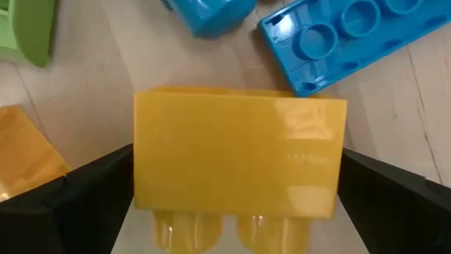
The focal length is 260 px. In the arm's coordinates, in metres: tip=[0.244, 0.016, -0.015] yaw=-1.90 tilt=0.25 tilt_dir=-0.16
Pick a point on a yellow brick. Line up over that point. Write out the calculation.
Yellow brick: at (240, 158)
Where the gripper would land: (236, 155)
Gap right in the image ≈ -0.001 m
Gap up in the image ≈ 0.008 m
Image right, in the arm's axes = (cos(yaw), sin(yaw)) = (cos(-1.90), sin(-1.90)) = (-0.323, -0.946)
Image up, in the arm's axes = (-sin(yaw), cos(yaw)) = (0.946, -0.323)
Move = gap right · image right + gap up · image up = -0.001 · (-0.323, -0.946) + 0.008 · (0.946, -0.323) = (0.008, -0.002) m
Goal = tip + move = (0.244, 0.016) + (0.008, -0.002) = (0.252, 0.014) m
Distance to move = √(0.008² + (-0.002)²) = 0.008 m
Already lined up (within 0.02 m)? 0.008 < 0.02, so yes
